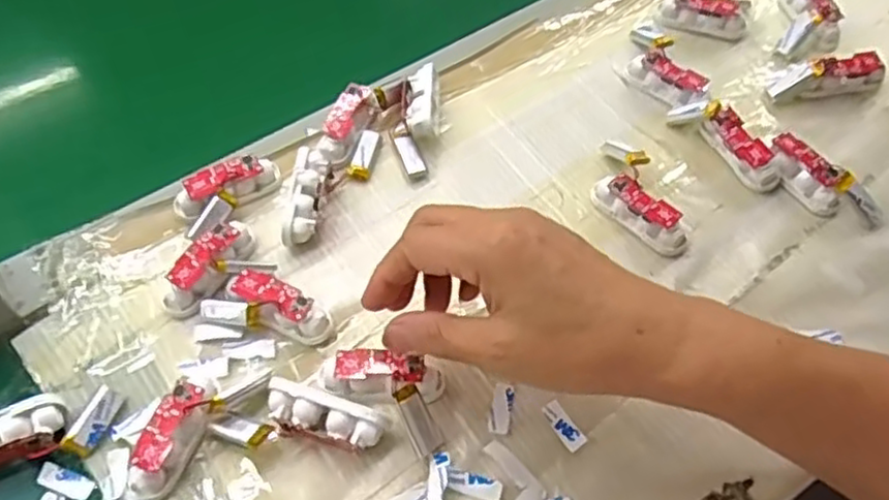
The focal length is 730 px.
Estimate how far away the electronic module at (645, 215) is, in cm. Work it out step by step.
Edges: (596, 182), (687, 249)
True span ~ 6.6 cm
Span in pixels = sqrt((687 - 596)**2 + (249 - 182)**2) = 113 px
Distance from the camera = focal length * true span / span in pixels = 730 * 6.6 / 113 = 42.6 cm
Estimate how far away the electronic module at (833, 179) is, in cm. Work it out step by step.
Edges: (770, 147), (883, 221)
True span ~ 8.1 cm
Span in pixels = sqrt((883 - 770)**2 + (221 - 147)**2) = 135 px
Distance from the camera = focal length * true span / span in pixels = 730 * 8.1 / 135 = 43.8 cm
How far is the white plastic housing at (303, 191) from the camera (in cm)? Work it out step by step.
Edges: (318, 150), (291, 247)
True span ~ 5.9 cm
Span in pixels = sqrt((318 - 291)**2 + (247 - 150)**2) = 101 px
Distance from the camera = focal length * true span / span in pixels = 730 * 5.9 / 101 = 42.6 cm
